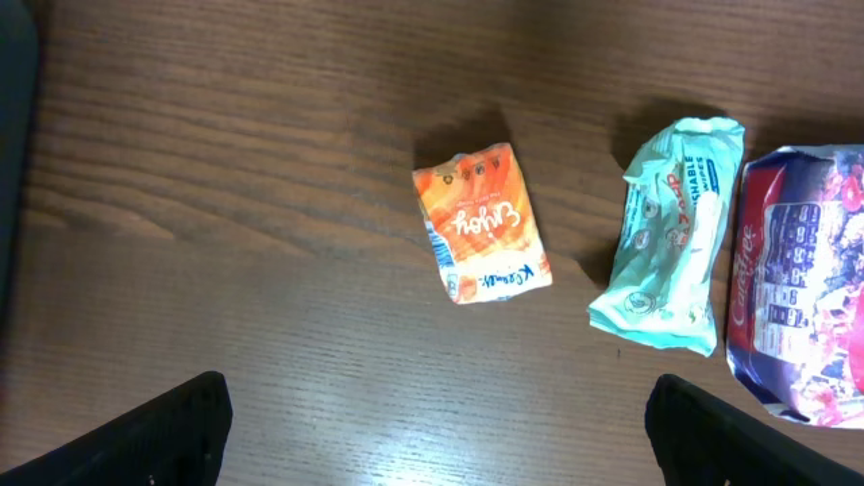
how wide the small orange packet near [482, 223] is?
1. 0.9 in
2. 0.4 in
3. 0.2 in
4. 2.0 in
4

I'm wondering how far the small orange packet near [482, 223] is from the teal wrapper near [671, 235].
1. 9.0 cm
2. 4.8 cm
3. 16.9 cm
1

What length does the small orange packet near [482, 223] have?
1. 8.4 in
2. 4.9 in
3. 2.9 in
3

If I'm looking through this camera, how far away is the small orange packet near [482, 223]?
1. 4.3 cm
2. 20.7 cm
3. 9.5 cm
2

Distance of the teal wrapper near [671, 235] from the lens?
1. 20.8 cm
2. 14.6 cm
1

